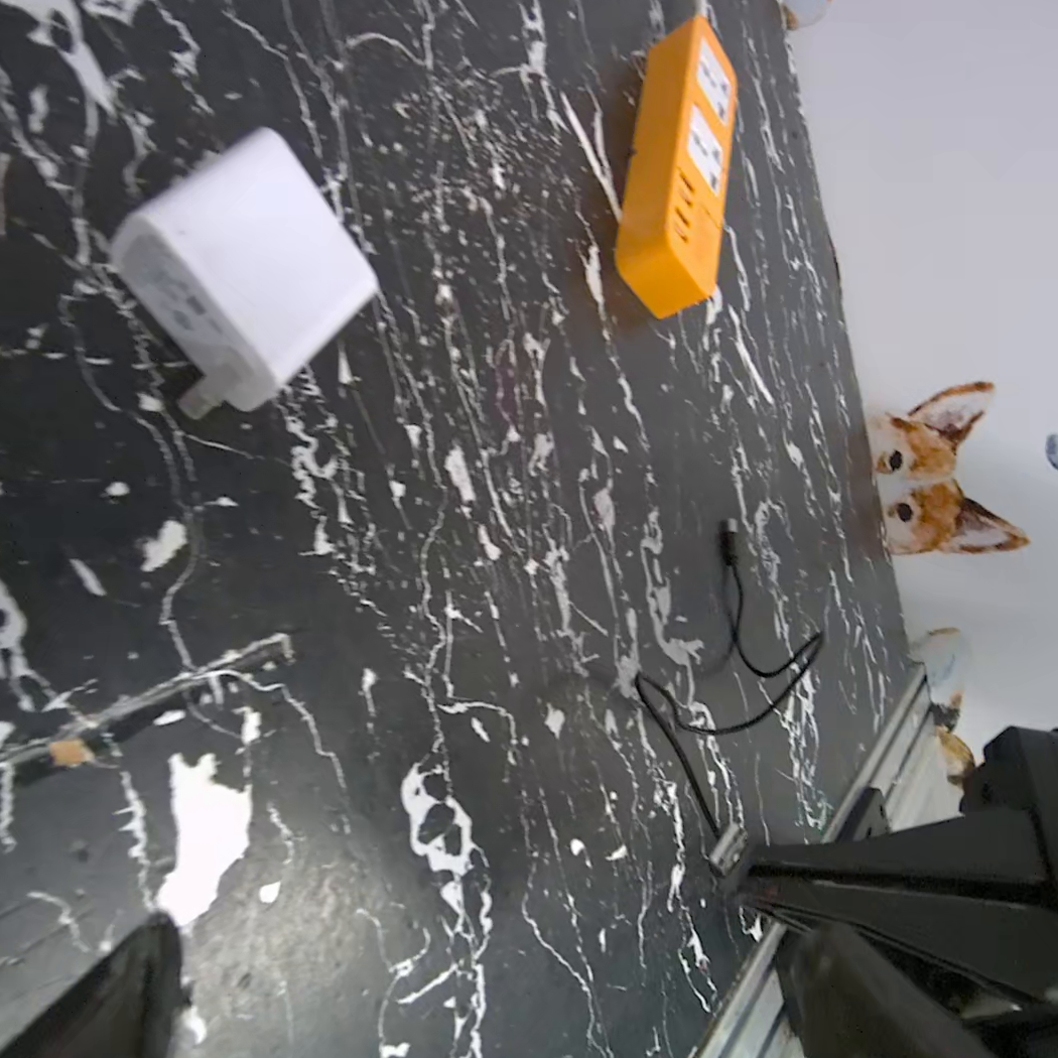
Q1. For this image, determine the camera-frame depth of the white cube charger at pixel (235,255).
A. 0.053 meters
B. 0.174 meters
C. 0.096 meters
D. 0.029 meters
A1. B

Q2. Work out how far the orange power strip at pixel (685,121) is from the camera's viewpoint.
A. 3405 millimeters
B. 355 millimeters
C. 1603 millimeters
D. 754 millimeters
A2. B

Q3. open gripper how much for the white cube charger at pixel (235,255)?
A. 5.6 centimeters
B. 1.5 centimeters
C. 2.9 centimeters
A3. A

